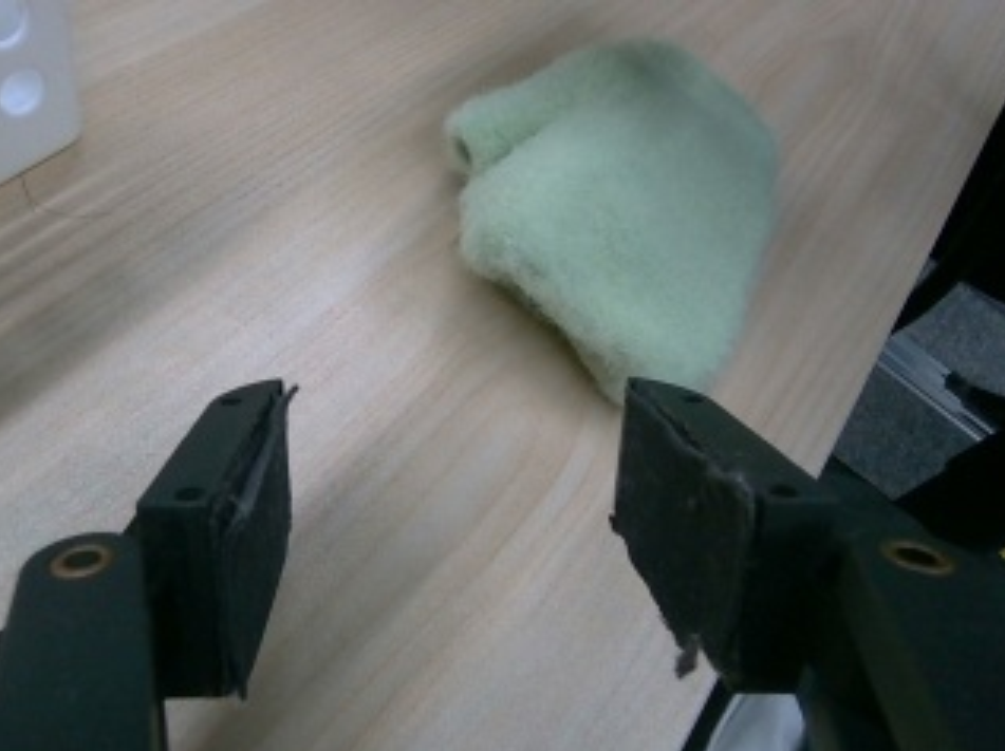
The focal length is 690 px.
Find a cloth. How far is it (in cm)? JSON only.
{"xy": [619, 207], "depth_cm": 14.7}
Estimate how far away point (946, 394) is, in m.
1.063
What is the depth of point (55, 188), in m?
0.147
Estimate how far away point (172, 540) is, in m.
0.068
